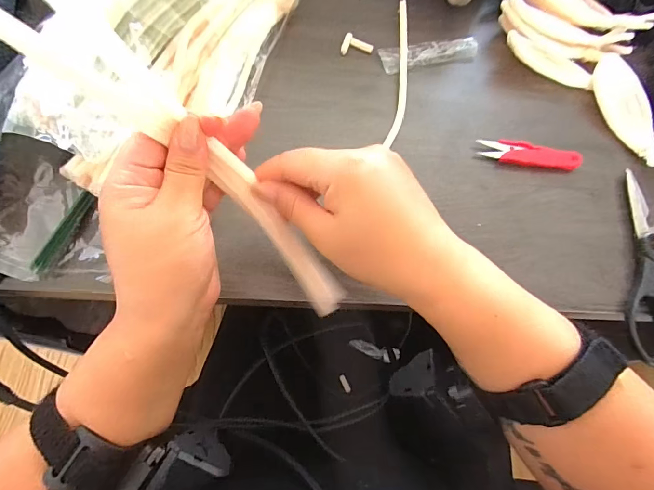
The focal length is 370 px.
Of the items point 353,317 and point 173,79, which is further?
point 353,317

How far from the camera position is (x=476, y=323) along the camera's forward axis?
0.671 ft

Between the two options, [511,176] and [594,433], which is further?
[511,176]

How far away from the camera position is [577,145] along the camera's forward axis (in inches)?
15.88

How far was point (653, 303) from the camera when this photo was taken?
0.330 m

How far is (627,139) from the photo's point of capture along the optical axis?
1.330 ft

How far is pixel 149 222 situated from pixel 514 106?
398mm

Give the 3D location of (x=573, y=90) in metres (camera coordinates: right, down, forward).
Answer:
(0.280, -0.175, 0.425)

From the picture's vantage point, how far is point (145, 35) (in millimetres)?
308

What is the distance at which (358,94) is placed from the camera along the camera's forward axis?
40.4cm

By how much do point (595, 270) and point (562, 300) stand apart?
1.75 inches

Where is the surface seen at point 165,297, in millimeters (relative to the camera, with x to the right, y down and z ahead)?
(-87, 28, 202)

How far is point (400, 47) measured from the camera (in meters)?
0.416

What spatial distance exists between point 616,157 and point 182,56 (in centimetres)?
44.8

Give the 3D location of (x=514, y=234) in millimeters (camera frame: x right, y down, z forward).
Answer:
(178, -10, 355)

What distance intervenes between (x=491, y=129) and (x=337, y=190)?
10.77 inches

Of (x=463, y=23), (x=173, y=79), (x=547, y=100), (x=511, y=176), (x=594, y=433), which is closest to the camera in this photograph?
(x=594, y=433)

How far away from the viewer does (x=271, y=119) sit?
1.251ft

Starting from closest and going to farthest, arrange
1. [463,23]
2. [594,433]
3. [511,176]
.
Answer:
[594,433] < [511,176] < [463,23]

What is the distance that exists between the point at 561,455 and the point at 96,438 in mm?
264

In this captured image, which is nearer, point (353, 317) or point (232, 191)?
point (232, 191)

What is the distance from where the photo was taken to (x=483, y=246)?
34.9 cm

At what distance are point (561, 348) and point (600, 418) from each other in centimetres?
4.0
